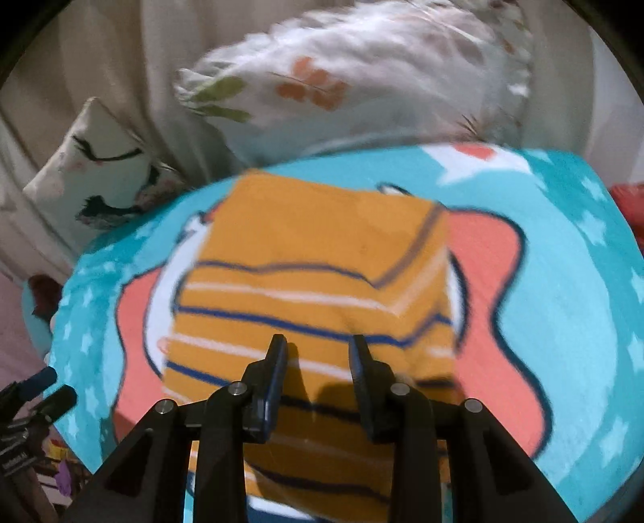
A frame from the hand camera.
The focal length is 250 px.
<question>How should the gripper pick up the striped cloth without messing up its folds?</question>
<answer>Pinch through all the folded layers together and lift slowly and straight up.</answer>
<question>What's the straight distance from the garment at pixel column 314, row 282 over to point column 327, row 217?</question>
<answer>7.2 centimeters</answer>
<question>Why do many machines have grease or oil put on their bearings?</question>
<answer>It reduces friction and wear between the moving parts.</answer>
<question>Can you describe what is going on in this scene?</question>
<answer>A black two-jawed gripper is held over a striped cloth item that looks like folded clothing. It lies on a brightly coloured surface with a cartoon design and stars. Pillows and a pale curtain are visible behind it.</answer>
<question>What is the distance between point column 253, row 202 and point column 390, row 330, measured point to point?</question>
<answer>18.2 centimeters</answer>
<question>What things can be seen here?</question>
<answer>Striped folded cloth, teal cartoon fabric, pillows, curtain, black grippers</answer>
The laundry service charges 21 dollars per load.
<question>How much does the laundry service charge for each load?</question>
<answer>21 dollars</answer>
